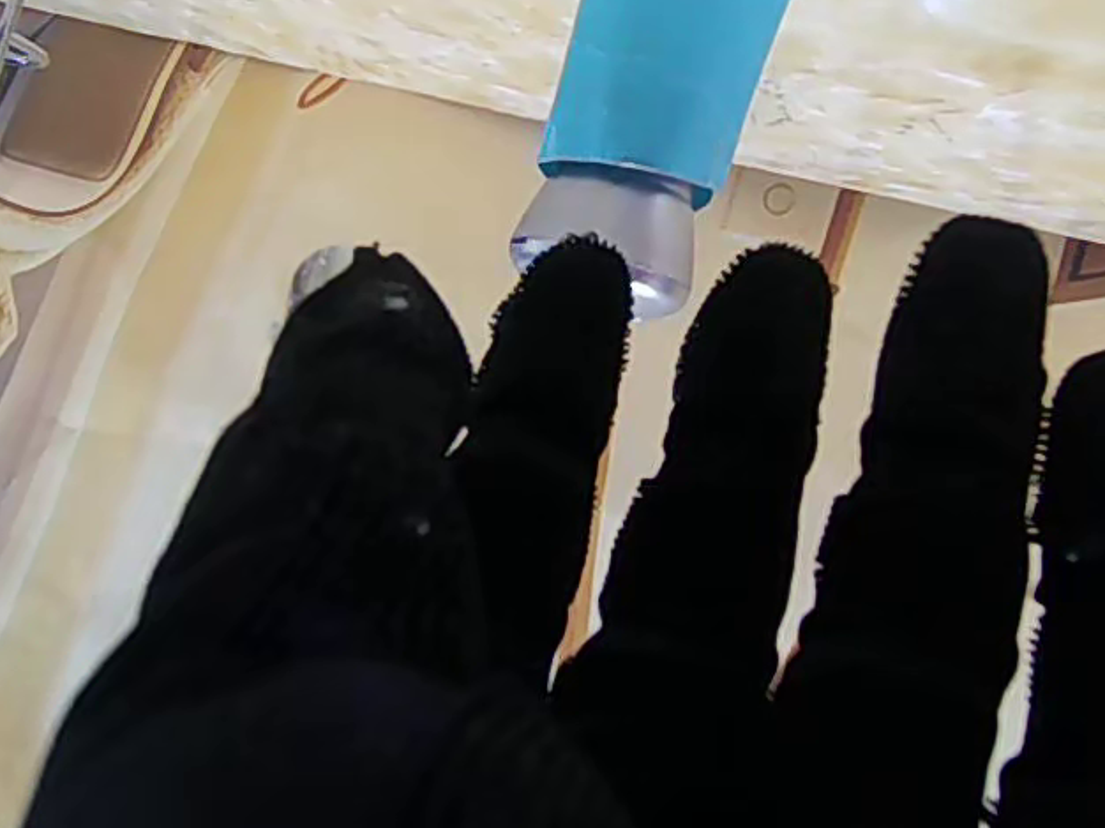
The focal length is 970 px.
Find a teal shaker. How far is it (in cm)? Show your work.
Location: (669, 52)
Opposite edges: (570, 32), (753, 98)
Size in pixels = √((753 - 570)² + (98 - 32)²) = 195 px
True size ≈ 3.8 cm
Distance from the camera = focal length × true size / size in pixels = 970 × 3.8 / 195 = 18.9 cm
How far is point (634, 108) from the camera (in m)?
0.181
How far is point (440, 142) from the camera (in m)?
0.483
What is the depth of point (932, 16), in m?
0.227
